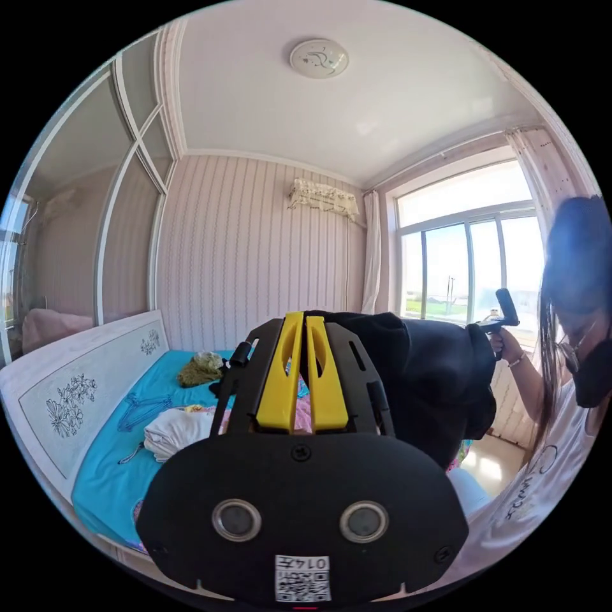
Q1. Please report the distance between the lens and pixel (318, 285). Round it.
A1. 2.1 m

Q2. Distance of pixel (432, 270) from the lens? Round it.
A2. 1.8 m

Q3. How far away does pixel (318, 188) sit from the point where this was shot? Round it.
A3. 1.8 m

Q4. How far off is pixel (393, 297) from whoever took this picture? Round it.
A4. 2.2 m

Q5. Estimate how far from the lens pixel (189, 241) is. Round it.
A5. 1.5 m

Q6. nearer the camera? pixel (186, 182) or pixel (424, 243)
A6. pixel (186, 182)

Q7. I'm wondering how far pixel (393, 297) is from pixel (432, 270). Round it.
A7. 0.6 m

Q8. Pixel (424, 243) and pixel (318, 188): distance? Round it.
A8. 1.4 m

